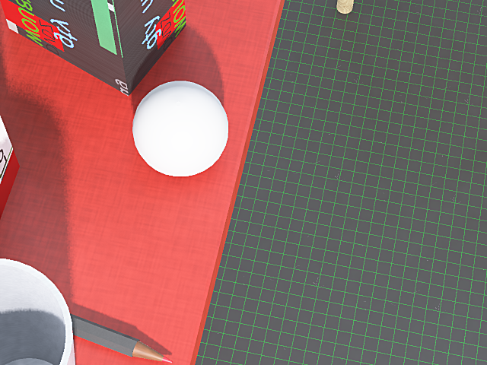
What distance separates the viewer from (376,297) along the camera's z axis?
5.198 ft

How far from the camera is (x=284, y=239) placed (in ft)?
5.338

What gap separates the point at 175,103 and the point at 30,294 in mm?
146

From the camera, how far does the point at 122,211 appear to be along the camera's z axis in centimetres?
62.4

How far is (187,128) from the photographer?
590mm

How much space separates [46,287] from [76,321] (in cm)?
10.0

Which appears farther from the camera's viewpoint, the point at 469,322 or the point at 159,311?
the point at 469,322

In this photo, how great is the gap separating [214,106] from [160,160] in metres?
0.044

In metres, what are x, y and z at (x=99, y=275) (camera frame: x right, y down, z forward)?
(-0.084, 0.054, 0.605)

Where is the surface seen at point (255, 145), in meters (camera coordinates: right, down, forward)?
(0.019, -0.060, 1.703)

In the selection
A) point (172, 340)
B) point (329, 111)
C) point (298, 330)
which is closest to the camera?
point (172, 340)

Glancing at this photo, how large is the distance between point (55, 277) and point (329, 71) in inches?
47.96

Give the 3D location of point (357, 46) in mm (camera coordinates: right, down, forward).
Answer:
(196, -235, 1794)

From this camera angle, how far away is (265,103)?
5.708ft

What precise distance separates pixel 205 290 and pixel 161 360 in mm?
51

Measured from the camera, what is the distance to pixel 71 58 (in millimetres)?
665

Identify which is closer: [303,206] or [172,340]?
[172,340]

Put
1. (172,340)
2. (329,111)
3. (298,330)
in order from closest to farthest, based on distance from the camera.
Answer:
(172,340)
(298,330)
(329,111)

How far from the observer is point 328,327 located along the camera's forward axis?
1.562m

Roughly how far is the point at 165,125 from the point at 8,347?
15.0 cm

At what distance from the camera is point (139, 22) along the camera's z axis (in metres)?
0.618

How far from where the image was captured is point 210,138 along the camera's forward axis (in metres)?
0.597

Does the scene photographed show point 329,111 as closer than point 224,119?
No
